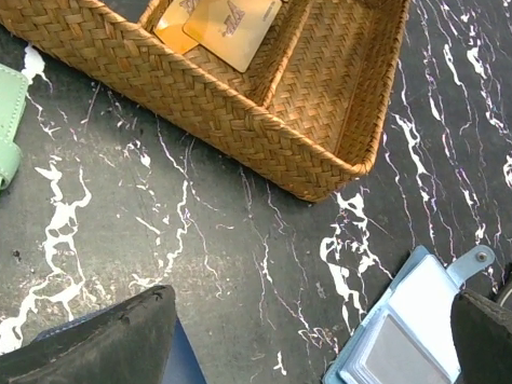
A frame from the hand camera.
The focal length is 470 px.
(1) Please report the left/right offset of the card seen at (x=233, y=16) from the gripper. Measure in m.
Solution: That's 0.065 m left.
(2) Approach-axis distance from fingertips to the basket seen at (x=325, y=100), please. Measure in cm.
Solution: Estimated 27.6 cm.
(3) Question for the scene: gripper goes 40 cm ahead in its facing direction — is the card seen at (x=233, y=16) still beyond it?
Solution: no
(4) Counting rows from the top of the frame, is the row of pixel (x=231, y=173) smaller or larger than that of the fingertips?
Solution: The row number is smaller for pixel (x=231, y=173).
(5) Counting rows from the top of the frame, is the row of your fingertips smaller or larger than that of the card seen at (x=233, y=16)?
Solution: The row number is larger for the fingertips.
